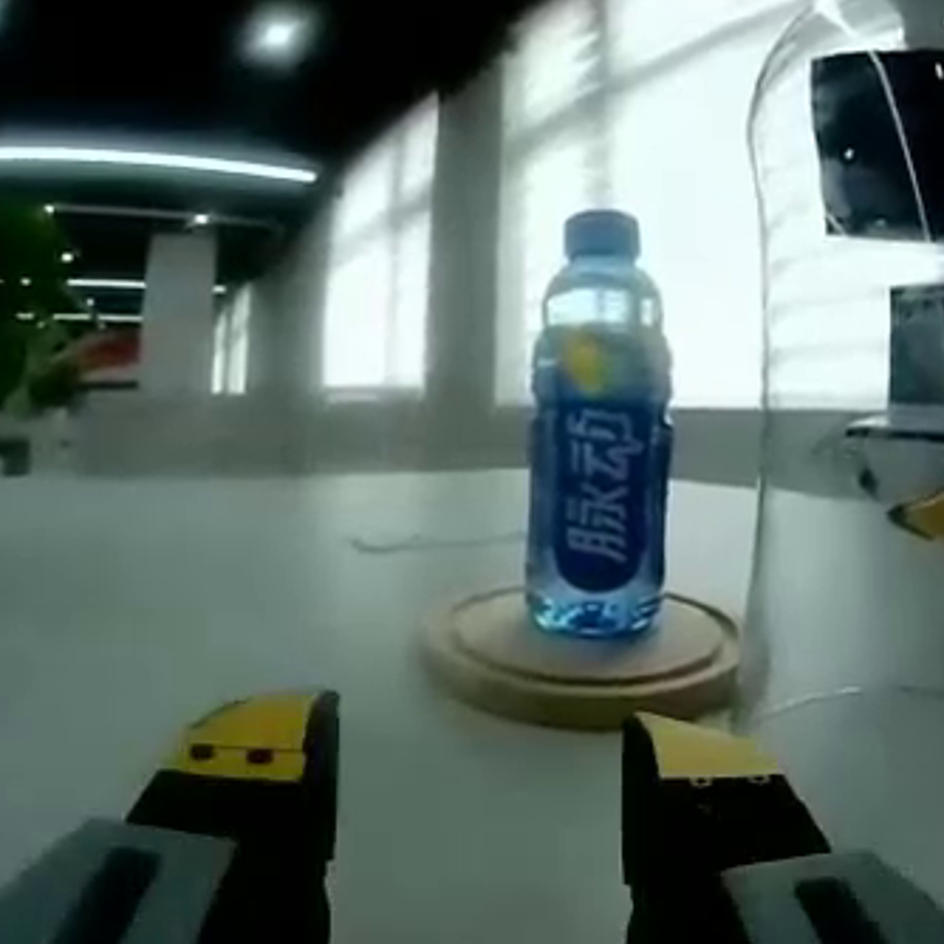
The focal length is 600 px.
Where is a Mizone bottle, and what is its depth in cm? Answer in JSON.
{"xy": [597, 428], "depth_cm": 26.7}
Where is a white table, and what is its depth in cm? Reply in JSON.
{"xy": [145, 640], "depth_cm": 26.7}
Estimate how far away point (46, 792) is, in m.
0.125
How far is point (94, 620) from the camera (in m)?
0.282
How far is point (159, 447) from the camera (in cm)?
100.2
